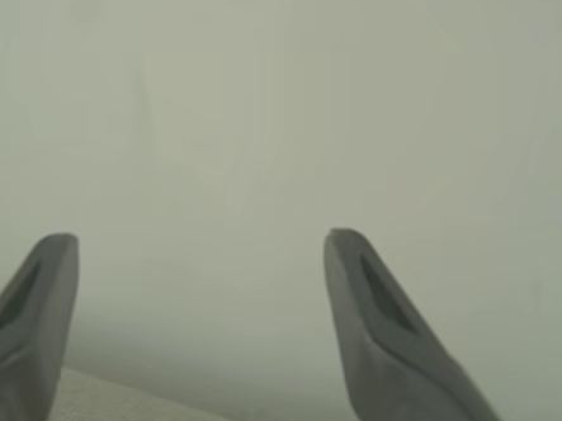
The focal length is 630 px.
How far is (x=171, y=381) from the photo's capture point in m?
0.51

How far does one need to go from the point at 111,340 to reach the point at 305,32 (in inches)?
12.53

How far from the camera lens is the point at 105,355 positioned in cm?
53.2

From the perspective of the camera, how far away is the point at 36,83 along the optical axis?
420mm

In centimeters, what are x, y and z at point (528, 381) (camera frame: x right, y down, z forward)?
(14.8, 10.2, 37.9)

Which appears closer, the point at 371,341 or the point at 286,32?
the point at 371,341

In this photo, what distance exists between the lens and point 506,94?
1.013 ft

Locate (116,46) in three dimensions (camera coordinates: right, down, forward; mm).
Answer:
(-102, -102, 382)

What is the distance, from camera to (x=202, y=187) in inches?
16.00

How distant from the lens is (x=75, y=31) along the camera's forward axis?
0.39 meters

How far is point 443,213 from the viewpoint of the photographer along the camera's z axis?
351 millimetres

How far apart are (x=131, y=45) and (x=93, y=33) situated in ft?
0.09

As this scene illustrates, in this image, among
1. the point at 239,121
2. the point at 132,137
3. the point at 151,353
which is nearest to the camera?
the point at 239,121

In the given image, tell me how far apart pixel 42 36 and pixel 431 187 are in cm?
26.5

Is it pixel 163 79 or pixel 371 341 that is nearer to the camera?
pixel 371 341

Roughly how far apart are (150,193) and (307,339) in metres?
0.15

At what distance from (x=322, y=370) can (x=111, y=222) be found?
0.618ft

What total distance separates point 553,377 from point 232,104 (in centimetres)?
24.7

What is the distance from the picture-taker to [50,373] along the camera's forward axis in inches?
3.40

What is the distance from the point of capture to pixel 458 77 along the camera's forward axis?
12.37 inches

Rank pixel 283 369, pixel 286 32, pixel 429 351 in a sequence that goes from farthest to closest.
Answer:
pixel 283 369
pixel 286 32
pixel 429 351

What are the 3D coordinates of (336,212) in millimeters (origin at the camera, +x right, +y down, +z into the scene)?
(34, 1, 375)

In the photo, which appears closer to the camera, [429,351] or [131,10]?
[429,351]
